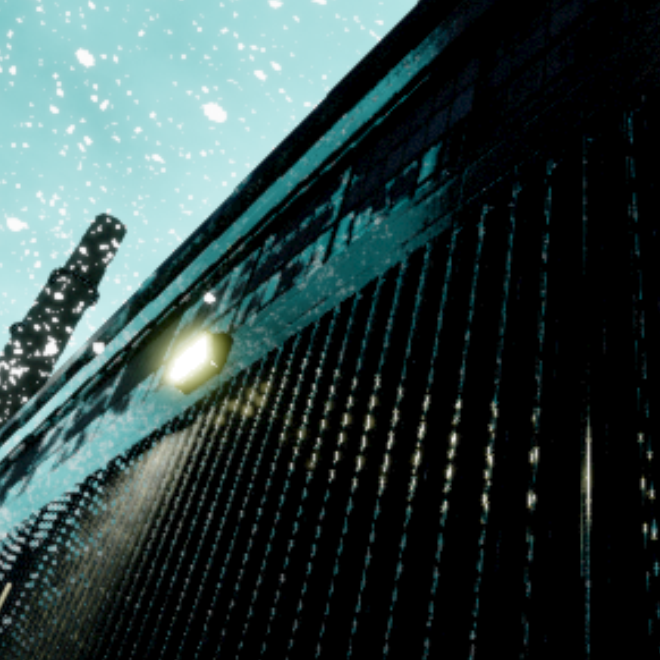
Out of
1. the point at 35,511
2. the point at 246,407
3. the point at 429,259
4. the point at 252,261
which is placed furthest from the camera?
the point at 35,511

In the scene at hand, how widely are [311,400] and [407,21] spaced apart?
324 centimetres

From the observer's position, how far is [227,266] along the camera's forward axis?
662 cm

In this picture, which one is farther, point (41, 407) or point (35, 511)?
point (41, 407)

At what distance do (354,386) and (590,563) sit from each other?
155 centimetres

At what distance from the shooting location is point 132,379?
24.2 feet

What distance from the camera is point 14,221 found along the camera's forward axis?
164 inches

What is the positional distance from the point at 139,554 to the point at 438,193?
2537 mm

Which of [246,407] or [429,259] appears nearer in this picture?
[429,259]

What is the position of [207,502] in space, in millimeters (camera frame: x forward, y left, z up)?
(3654, 627, -888)

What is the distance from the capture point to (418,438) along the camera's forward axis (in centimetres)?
250

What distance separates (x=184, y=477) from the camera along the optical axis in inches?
162

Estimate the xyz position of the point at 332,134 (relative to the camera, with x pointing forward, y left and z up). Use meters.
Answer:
(5.83, -0.02, 1.52)

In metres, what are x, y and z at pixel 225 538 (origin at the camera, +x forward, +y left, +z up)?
(3.25, 0.48, -0.96)

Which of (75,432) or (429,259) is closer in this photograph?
(429,259)

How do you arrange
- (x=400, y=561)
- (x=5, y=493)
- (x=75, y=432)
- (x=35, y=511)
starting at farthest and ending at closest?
1. (x=5, y=493)
2. (x=75, y=432)
3. (x=35, y=511)
4. (x=400, y=561)

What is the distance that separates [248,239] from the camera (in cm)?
636

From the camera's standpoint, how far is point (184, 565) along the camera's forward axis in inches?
135

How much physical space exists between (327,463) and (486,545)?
104 cm

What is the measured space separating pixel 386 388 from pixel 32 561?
4360 mm

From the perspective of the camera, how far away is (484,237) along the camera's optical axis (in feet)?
9.68

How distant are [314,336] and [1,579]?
178 inches

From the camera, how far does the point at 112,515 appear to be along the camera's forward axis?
482 centimetres
